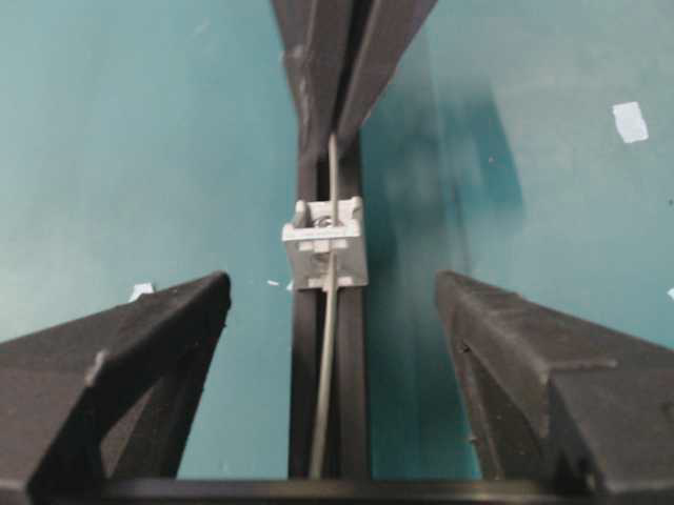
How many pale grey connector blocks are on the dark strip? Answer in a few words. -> Just one
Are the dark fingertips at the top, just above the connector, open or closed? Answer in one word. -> Closed
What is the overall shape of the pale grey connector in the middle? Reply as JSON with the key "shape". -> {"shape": "boxy"}
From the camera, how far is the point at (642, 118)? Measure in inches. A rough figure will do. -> 10
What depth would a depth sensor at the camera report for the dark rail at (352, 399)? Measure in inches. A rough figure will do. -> 7
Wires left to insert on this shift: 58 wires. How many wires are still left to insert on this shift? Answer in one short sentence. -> There are 58 wires left to insert.
